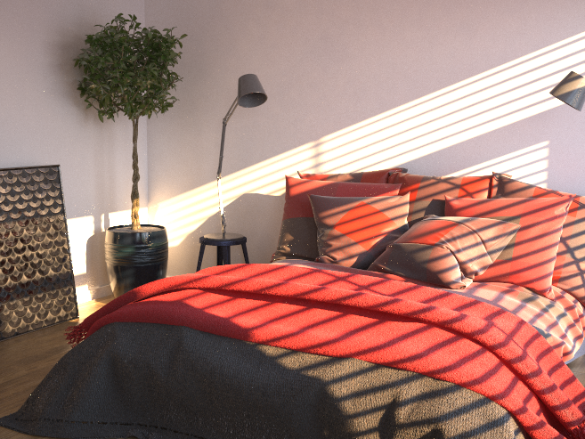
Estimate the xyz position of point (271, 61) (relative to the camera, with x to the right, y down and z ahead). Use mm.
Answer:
(-149, -1113, 5583)

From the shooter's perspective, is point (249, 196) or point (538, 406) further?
point (249, 196)

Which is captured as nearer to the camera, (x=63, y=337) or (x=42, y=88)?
(x=63, y=337)

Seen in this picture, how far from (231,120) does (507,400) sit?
3576mm

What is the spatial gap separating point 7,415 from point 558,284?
9.29 ft

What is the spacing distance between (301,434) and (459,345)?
27.0 inches

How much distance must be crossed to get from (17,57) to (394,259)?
9.04 ft

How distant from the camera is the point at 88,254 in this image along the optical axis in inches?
227

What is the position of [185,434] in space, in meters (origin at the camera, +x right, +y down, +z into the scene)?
(-0.44, 0.90, 3.31)

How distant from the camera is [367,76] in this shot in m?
5.23

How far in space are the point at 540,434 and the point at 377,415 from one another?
0.57 m

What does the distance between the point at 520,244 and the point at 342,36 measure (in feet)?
6.58

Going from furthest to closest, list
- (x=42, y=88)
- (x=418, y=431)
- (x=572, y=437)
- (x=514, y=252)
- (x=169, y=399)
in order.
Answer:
(x=42, y=88) > (x=514, y=252) > (x=169, y=399) > (x=572, y=437) > (x=418, y=431)

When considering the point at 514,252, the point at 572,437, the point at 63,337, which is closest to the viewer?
the point at 572,437

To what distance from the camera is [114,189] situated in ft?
19.5

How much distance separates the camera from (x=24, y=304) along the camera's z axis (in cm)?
494

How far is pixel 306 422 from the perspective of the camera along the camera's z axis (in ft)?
9.80

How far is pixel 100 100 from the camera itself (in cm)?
543

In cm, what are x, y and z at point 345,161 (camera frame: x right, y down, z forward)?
(36, -40, 538)

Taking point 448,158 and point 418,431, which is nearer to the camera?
point 418,431

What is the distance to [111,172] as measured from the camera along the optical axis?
232 inches

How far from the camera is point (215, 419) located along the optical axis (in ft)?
10.6

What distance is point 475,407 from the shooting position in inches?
107
